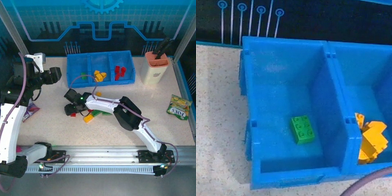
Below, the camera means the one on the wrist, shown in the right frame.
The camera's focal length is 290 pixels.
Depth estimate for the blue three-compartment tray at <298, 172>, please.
43.7 cm from the camera.
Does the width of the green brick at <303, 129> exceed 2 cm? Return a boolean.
true
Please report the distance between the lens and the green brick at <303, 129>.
It's about 51.9 cm away.
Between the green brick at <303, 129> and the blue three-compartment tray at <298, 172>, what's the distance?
Roughly 10.6 cm.
